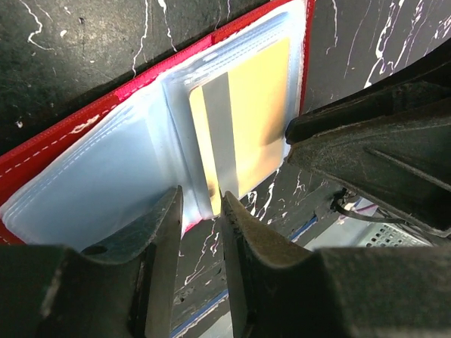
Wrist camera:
| end effector to the card holder @ column 201, row 130 axial (millimeters) | 9 |
| fingertip distance (the tan credit card @ column 237, row 107) (millimeters) | 48 |
| the card holder @ column 201, row 130 lateral displacement (millimeters; count right as positive) | 1 |
